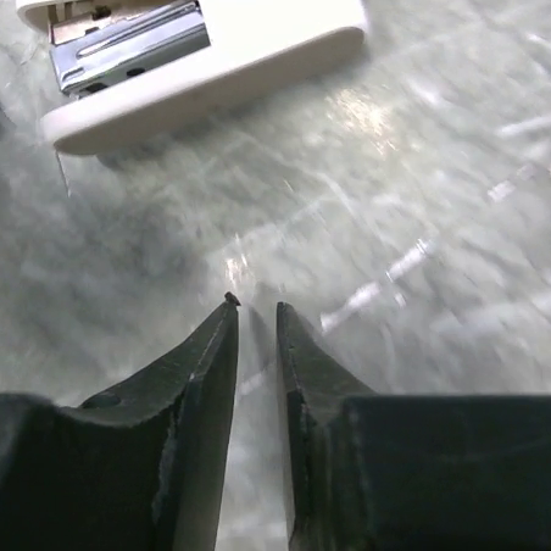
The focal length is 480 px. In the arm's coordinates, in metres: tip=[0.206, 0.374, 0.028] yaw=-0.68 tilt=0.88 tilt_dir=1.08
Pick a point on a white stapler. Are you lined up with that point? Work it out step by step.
White stapler: pixel (227, 57)
Where the gripper would land if lowered vertically: (266, 309)
Gap right in the image ≈ -0.004 m
Gap up in the image ≈ 0.074 m
Image right, in the arm's axes = (cos(yaw), sin(yaw)) = (cos(-0.68), sin(-0.68)) = (0.778, -0.629)
Image up, in the arm's axes = (-sin(yaw), cos(yaw)) = (0.629, 0.778)
Move = gap right * image right + gap up * image up = -0.004 * (0.778, -0.629) + 0.074 * (0.629, 0.778) = (0.043, 0.060) m
Target = tip + move = (0.206, 0.374) + (0.043, 0.060) = (0.249, 0.434) m
Distance to move = sqrt(0.043^2 + 0.060^2) = 0.074 m
Lined up (within 0.02 m)? 0.074 >= 0.02, so no
